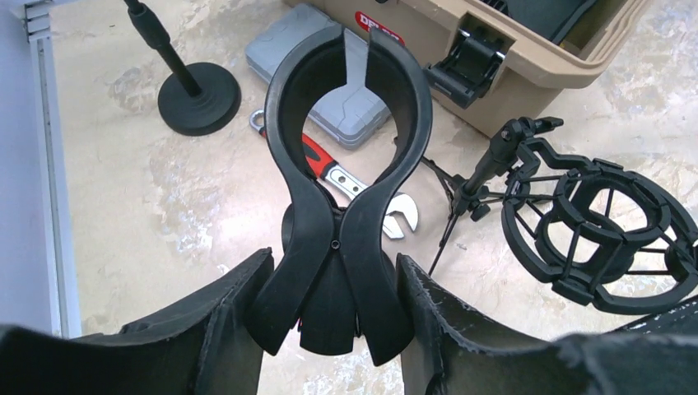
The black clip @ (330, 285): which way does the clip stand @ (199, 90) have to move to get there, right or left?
Right

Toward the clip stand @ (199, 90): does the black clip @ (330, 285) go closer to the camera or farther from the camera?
Farther

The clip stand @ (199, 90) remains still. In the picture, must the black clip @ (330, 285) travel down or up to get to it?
Up

